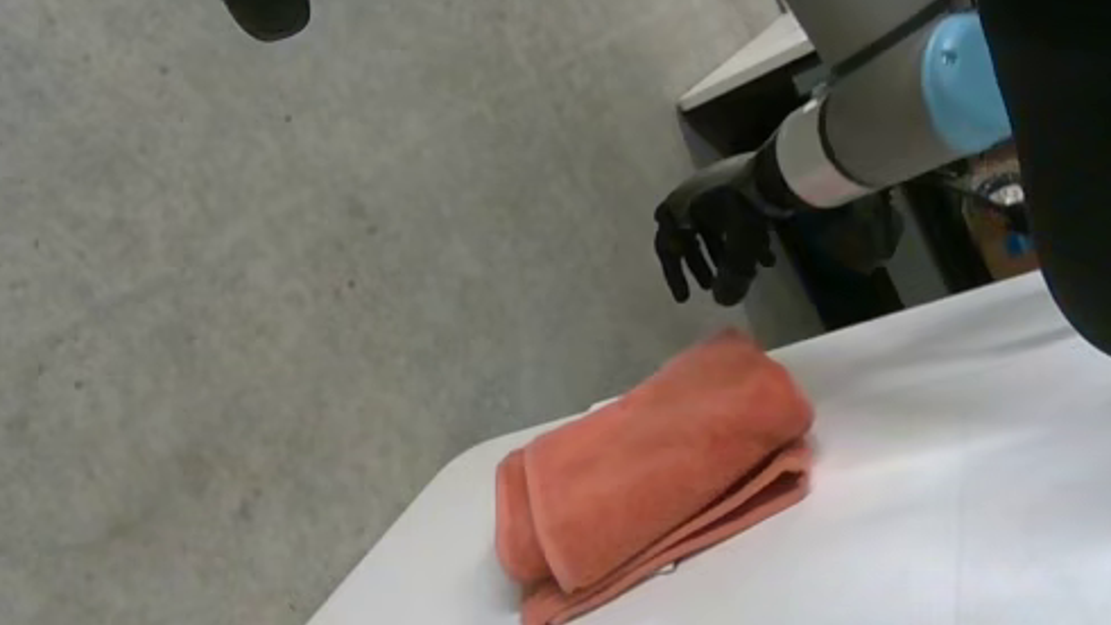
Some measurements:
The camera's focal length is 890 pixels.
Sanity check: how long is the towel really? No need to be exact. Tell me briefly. Taking its longest dimension, the towel measures about 22 centimeters.
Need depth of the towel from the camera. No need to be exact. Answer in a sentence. As far as I can tell, the towel is 58 centimeters from the camera.
